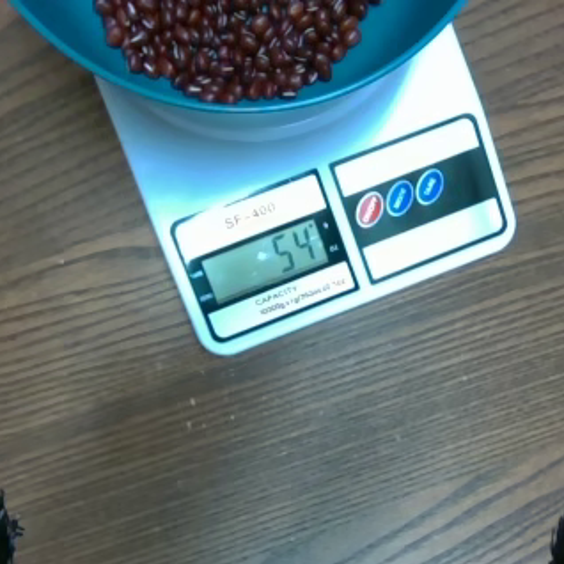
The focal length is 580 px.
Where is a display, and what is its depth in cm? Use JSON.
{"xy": [284, 254], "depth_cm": 25.0}
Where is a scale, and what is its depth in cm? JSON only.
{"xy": [320, 203], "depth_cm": 24.8}
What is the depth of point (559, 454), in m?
0.280
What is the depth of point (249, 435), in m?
0.269
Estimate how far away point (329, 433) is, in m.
0.272
